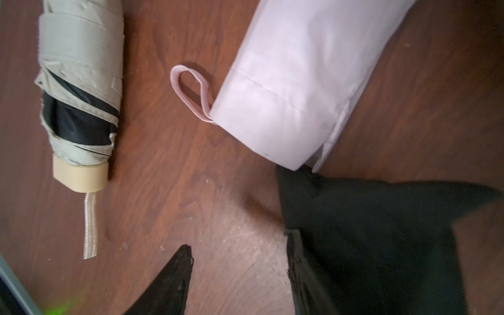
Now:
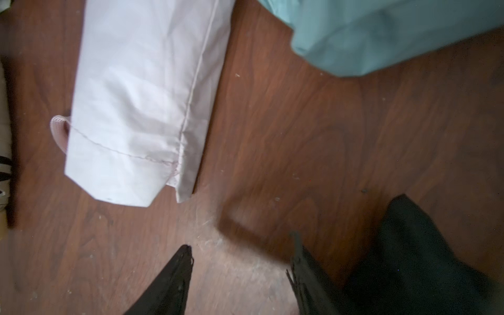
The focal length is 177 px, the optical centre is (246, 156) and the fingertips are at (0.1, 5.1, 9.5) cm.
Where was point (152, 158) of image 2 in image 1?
[319, 119]
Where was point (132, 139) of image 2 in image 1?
[312, 94]
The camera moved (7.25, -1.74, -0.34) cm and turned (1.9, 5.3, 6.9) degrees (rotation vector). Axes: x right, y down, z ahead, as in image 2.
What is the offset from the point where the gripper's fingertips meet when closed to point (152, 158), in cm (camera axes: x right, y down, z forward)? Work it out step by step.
Same point in image 1: (319, 119)
Lens distortion: small
Without the rotation = (319, 119) rotated by (-1.9, -5.3, -6.9) degrees = (296, 119)
Shift in x = 296 - 152 = 144 px
Pixels from centre = 296 - 246 = 50 px
Depth = (focal length · move right - pixels from centre · move ahead) / shift = (177 · 7.25 - 50 · (-0.34)) / 144 = (1283.25 - (-17)) / 144 = 1300.25 / 144 = 9.0 cm
Right of the camera = (x - centre x) · depth / focal length = (152 - 246) · 9.0 / 177 = -4.8 cm
Down from the camera = (y - centre y) · depth / focal length = (158 - 156) · 9.0 / 177 = 0.1 cm
Offset = (right, down, depth) - fingertips = (-4.8, 0.1, 9.0) - (0.1, 5.1, 9.5) = (-4.9, -5.0, -0.5) cm
Is that point where the fingertips would close? no
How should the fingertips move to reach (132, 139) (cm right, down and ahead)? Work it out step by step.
Same point in image 1: (312, 94)
Lens distortion: small
Without the rotation = (312, 94) rotated by (-1.9, -5.3, -6.9) degrees = (286, 96)
Shift in x = 286 - 132 = 154 px
Pixels from centre = 286 - 246 = 40 px
Depth = (focal length · move right - pixels from centre · move ahead) / shift = (177 · 7.25 - 40 · (-0.34)) / 154 = (1283.25 - (-13.6)) / 154 = 1296.85 / 154 = 8.4 cm
Right of the camera = (x - centre x) · depth / focal length = (132 - 246) · 8.4 / 177 = -5.4 cm
Down from the camera = (y - centre y) · depth / focal length = (139 - 156) · 8.4 / 177 = -0.8 cm
Offset = (right, down, depth) - fingertips = (-5.4, -0.8, 8.4) - (0.1, 5.1, 9.5) = (-5.5, -5.9, -1.1) cm
Is that point where the fingertips would close? no
